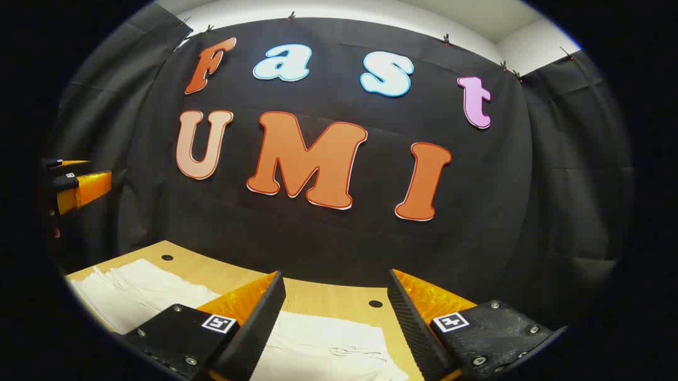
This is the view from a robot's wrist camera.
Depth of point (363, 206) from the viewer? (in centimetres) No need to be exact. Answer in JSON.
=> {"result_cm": 66}
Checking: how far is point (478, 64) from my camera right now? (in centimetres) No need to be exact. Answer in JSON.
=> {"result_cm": 56}
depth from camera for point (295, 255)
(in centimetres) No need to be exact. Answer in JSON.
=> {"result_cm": 69}
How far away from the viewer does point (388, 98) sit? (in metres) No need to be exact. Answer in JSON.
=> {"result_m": 0.59}
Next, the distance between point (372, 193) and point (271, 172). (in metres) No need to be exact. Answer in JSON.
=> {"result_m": 0.34}
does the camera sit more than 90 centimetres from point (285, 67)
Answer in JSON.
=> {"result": false}
